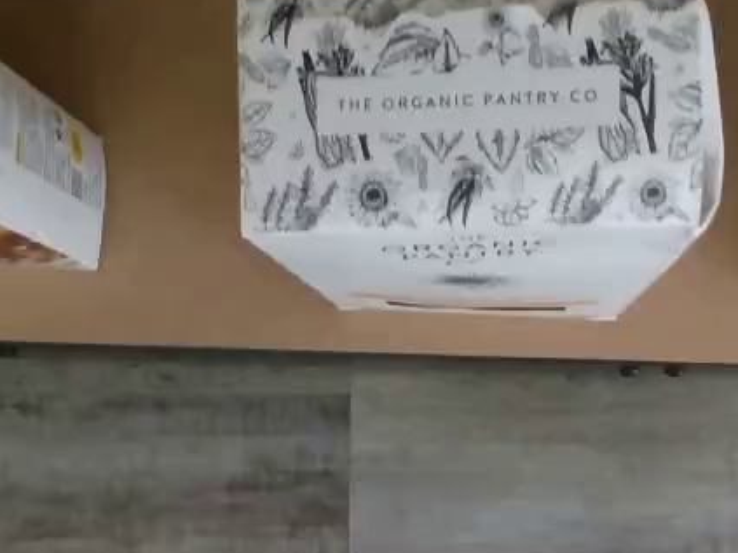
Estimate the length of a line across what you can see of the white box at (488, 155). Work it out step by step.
Real size ≈ 12.3 cm
Endpoints: (239, 151), (722, 159)
Size in the image = √((722 - 239)² + (159 - 151)²) = 483 px
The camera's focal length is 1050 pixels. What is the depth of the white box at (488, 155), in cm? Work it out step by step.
Distance = focal length × real size / size in the image = 1050 × 12.3 / 483 = 26.7 cm
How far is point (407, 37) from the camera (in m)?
0.265
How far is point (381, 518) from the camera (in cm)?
52.1
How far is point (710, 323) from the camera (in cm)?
44.5
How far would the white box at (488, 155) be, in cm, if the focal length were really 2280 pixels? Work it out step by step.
Distance = focal length × real size / size in the image = 2280 × 12.3 / 483 = 58.1 cm
